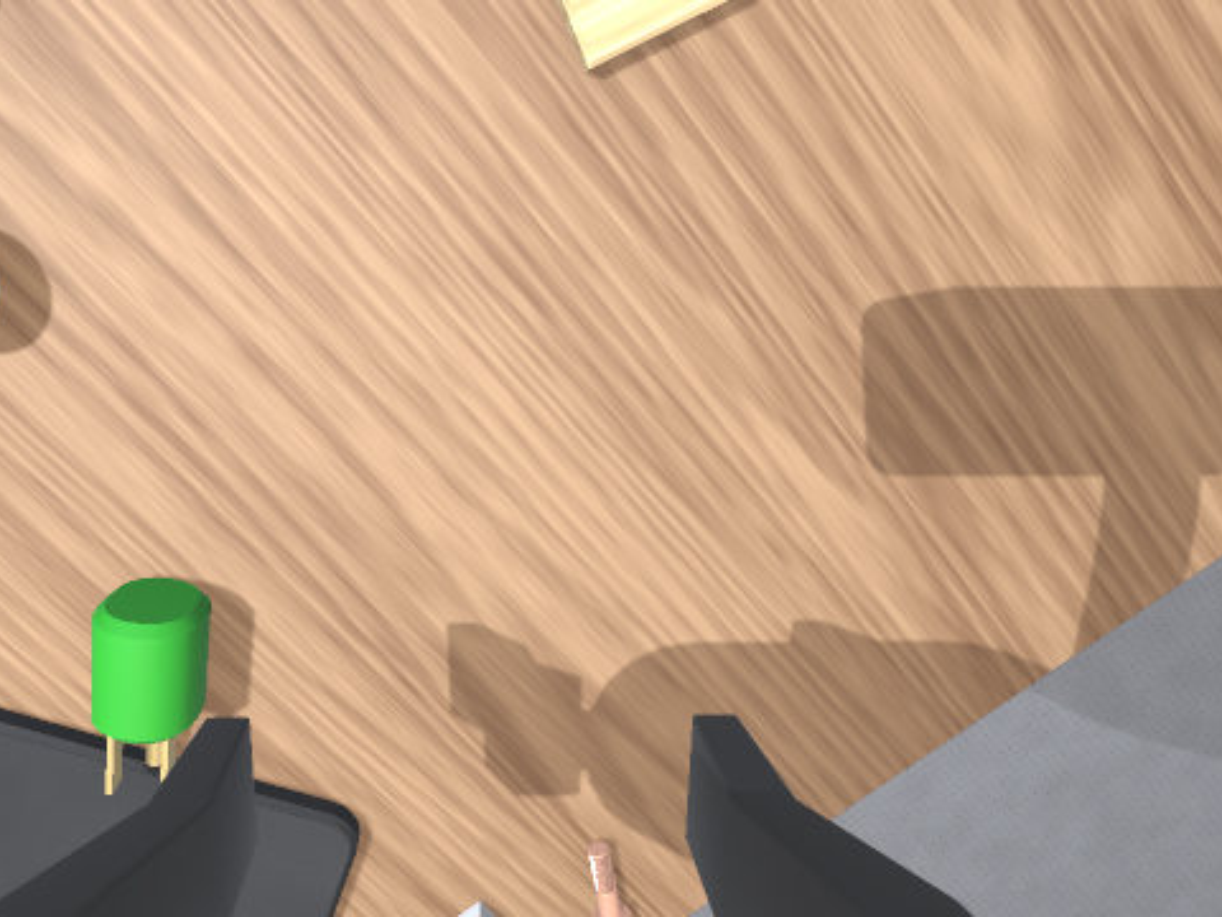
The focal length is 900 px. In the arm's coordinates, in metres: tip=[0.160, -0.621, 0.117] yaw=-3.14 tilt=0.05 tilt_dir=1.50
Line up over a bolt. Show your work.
Bolt: at (604, 882)
Going straight down, the gripper lands at: (472, 577)
Error right in the picture ≈ 0.035 m
Error up in the picture ≈ -0.085 m
Picture right, in the arm's axes = (cos(yaw), sin(yaw)) = (cos(-3.14), sin(-3.14)) = (-1.000, -0.002)
Picture up, in the arm's axes = (-sin(yaw), cos(yaw)) = (0.002, -1.000)
Move = error right × picture right + error up × picture up = 0.035 × (-1.000, -0.002) + (-0.085) × (0.002, -1.000) = (-0.035, 0.085) m
Goal = tip + move = (0.160, -0.621) + (-0.035, 0.085) = (0.125, -0.536) m
Distance to move = √((-0.035)² + 0.085²) = 0.092 m
Already lined up (within 0.02 m)? 0.092 ≥ 0.02, so no
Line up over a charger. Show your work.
Charger: at (148, 668)
Going straight down, the gripper lands at: (472, 577)
Error right in the picture ≈ -0.072 m
Error up in the picture ≈ -0.009 m
Picture right, in the arm's axes = (cos(yaw), sin(yaw)) = (cos(-3.14), sin(-3.14)) = (-1.000, -0.002)
Picture up, in the arm's axes = (-sin(yaw), cos(yaw)) = (0.002, -1.000)
Move = error right × picture right + error up × picture up = -0.072 × (-1.000, -0.002) + (-0.009) × (0.002, -1.000) = (0.072, 0.009) m
Goal = tip + move = (0.160, -0.621) + (0.072, 0.009) = (0.232, -0.612) m
Distance to move = √(0.072² + 0.009²) = 0.073 m
Already lined up (within 0.02 m)? 0.073 ≥ 0.02, so no
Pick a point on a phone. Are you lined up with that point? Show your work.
Phone: at (3, 806)
Going straight down, the gripper lands at: (472, 577)
Error right in the picture ≈ -0.121 m
Error up in the picture ≈ -0.060 m
Picture right, in the arm's axes = (cos(yaw), sin(yaw)) = (cos(-3.14), sin(-3.14)) = (-1.000, -0.002)
Picture up, in the arm's axes = (-sin(yaw), cos(yaw)) = (0.002, -1.000)
Move = error right × picture right + error up × picture up = -0.121 × (-1.000, -0.002) + (-0.060) × (0.002, -1.000) = (0.121, 0.060) m
Goal = tip + move = (0.160, -0.621) + (0.121, 0.060) = (0.281, -0.561) m
Distance to move = √(0.121² + 0.060²) = 0.135 m
Lined up (within 0.02 m)? 0.135 ≥ 0.02, so no
